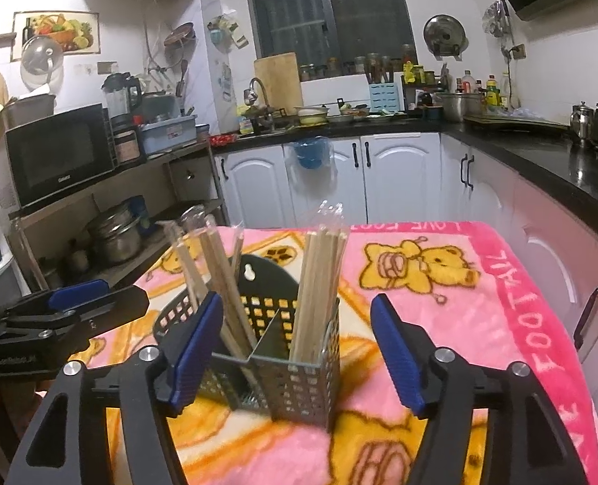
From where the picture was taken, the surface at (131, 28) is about 112.1 cm away.
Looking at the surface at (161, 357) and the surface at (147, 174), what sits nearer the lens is the surface at (161, 357).
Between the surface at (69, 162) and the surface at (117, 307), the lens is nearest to the surface at (117, 307).
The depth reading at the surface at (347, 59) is 166.3 cm.
